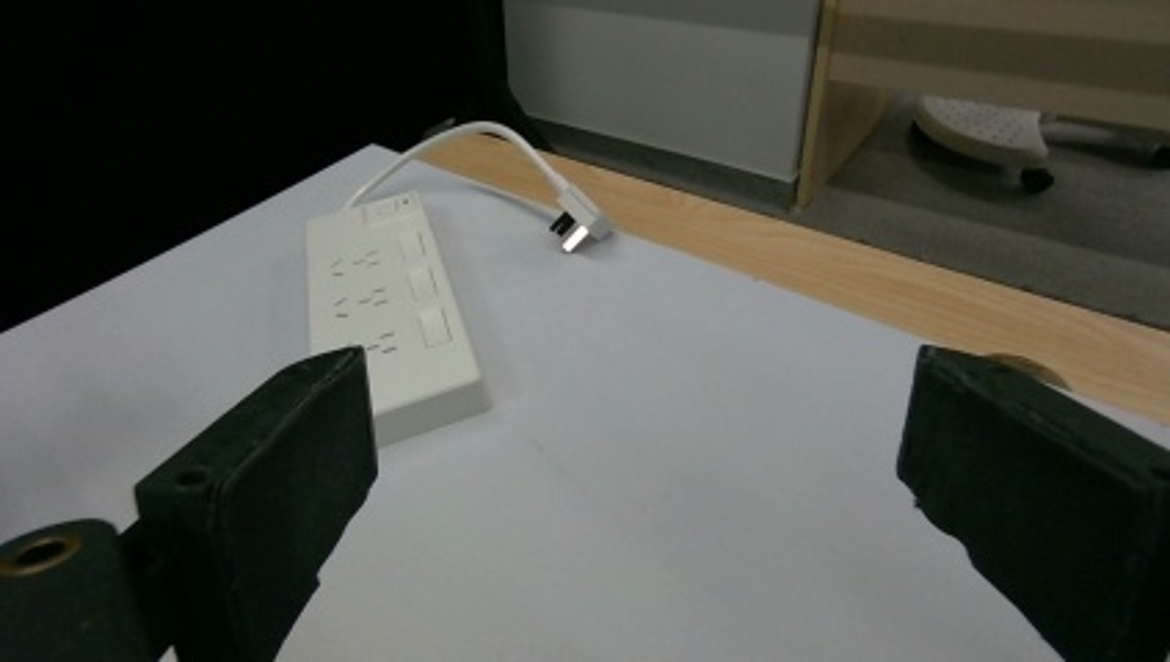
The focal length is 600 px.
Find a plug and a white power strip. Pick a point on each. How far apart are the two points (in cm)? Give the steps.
Plug: at (583, 222), depth ≈ 39.1 cm
White power strip: at (384, 307), depth ≈ 34.9 cm
Gap in the image plane ≈ 12.9 cm
Depth gap = 39.1 - 34.9 = 4.2 cm
Straight-line distance = √(gap in the image plane² + depth gap²) = √(12.9² + 4.2²) = 13.6 cm
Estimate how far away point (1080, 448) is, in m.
0.07
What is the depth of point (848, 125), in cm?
152.2
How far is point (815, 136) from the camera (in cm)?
137.0
